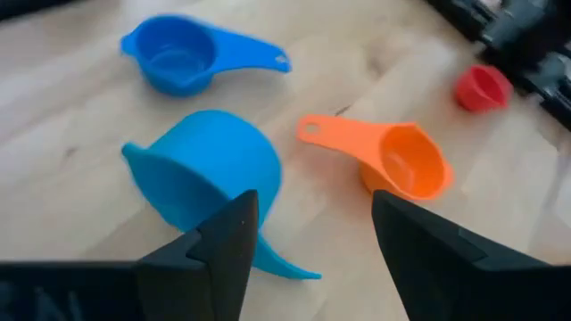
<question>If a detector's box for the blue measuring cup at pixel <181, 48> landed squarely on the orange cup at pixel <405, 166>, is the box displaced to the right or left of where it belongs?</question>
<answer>right</answer>
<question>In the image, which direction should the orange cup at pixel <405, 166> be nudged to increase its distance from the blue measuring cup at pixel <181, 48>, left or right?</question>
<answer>right</answer>
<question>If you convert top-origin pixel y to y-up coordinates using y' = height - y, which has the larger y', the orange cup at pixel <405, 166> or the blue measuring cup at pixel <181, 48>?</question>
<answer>the blue measuring cup</answer>
